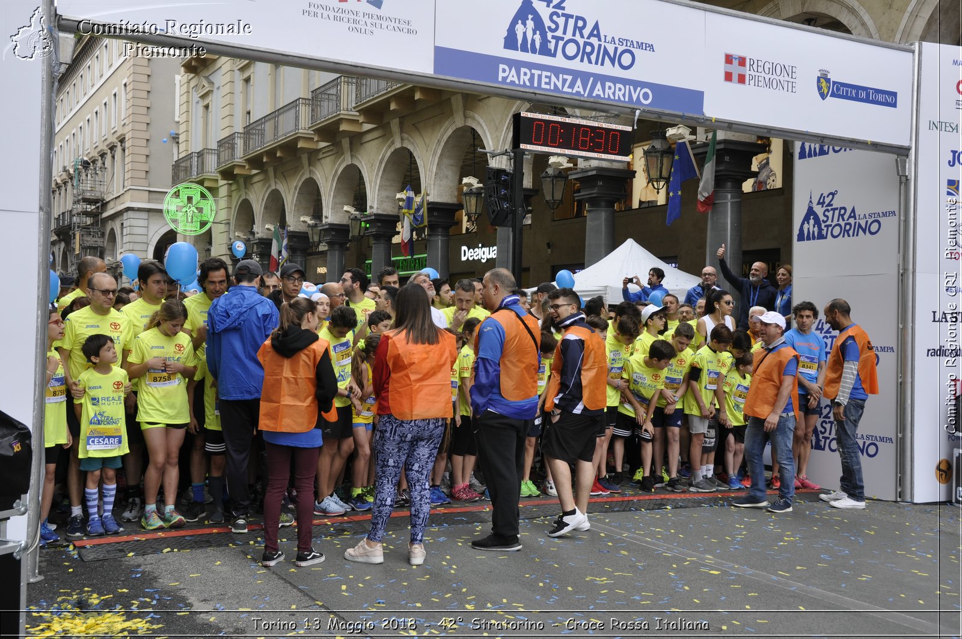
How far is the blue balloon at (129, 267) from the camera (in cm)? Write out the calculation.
Edge pixels: (130, 253), (130, 280)
Actual span ≈ 36.0 cm
Span in pixels = 280 - 253 = 27 px
Focal length ≈ 870 px
Depth = focal length · actual span / span in pixels = 870 · 36.0 / 27 = 1160.0 cm
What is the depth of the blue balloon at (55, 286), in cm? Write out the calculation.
Edge pixels: (53, 270), (53, 303)
Actual span ≈ 26.3 cm
Span in pixels = 303 - 270 = 33 px
Depth = focal length · actual span / span in pixels = 870 · 26.3 / 33 = 693.4 cm
